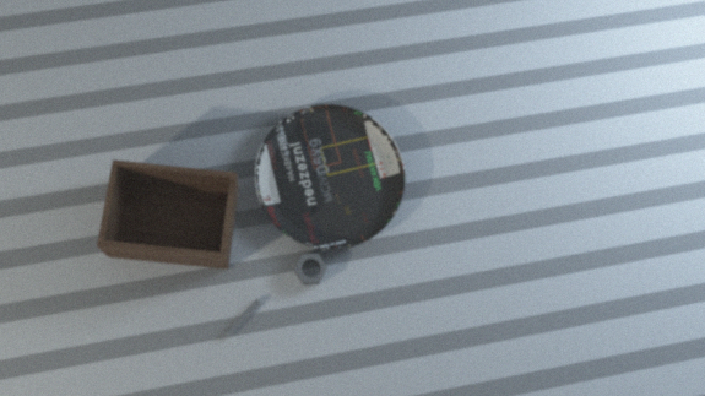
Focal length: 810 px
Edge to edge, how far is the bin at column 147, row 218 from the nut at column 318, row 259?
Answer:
6.0 centimeters
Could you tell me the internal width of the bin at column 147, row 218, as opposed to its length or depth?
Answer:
6.6 centimeters
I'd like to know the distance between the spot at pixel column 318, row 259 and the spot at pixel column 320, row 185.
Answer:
7.2 centimeters
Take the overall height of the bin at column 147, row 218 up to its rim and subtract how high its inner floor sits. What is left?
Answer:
5.0 centimeters
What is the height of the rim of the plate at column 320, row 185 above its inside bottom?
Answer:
1.2 centimeters
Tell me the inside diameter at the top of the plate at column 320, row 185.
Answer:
13.9 centimeters
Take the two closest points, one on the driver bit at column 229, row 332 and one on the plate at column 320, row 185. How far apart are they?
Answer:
6.1 centimeters
